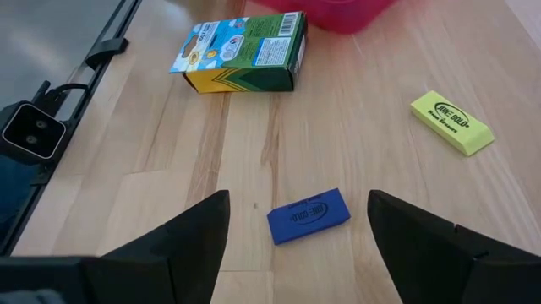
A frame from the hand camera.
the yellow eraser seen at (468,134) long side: 4.8 cm.
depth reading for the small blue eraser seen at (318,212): 16.7 cm.
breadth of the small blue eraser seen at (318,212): 2.1 cm.
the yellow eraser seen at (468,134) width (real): 2.2 cm.
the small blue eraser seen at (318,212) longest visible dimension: 4.8 cm.
